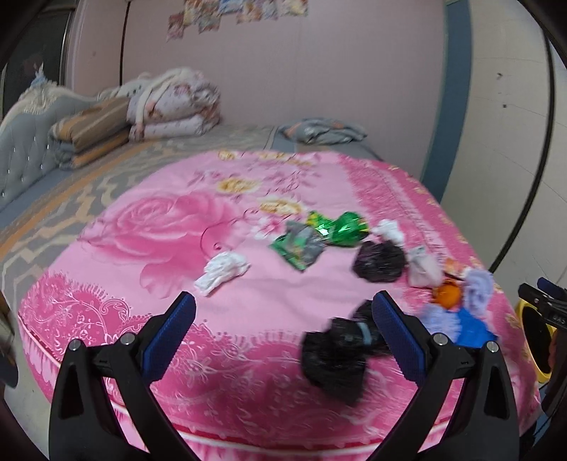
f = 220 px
Query: What distance separates pixel x=140, y=262 from pixel x=281, y=314? (Unit: m) Return JSON.
Result: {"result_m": 0.213}
Query: Who's closer to the camera, pixel x=140, y=262 or pixel x=230, y=227? Return JSON.
Result: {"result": "pixel x=140, y=262"}
Query: Tell me if pixel x=271, y=225 is farther away than pixel x=284, y=192. Return JSON.
Result: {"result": false}
Query: What is the depth value of pixel x=336, y=284? (Unit: m) Return JSON.
Result: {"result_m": 0.287}
Query: For pixel x=405, y=288 and pixel x=281, y=314, whose distance to the camera is larger? Return JSON.
Result: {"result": "pixel x=405, y=288"}
Query: Estimate the true distance between pixel x=284, y=192 and pixel x=405, y=288. (Unit: m) Return JSON.
Result: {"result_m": 0.337}
